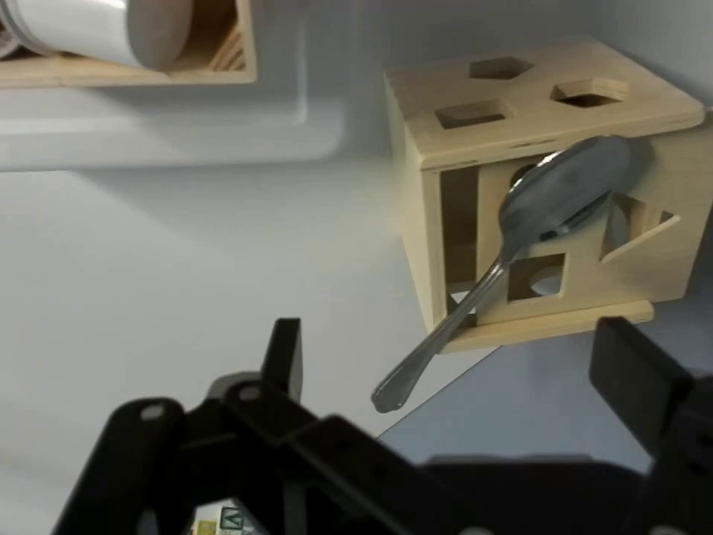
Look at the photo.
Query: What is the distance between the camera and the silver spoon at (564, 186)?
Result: 27.5 centimeters
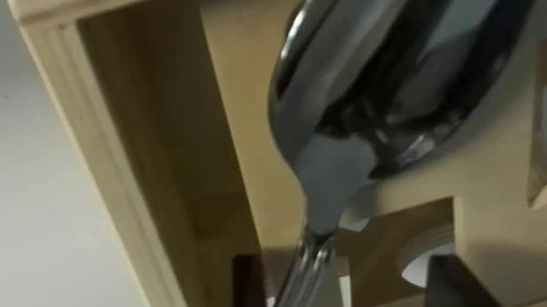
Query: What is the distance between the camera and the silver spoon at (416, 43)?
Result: 13.7 centimeters
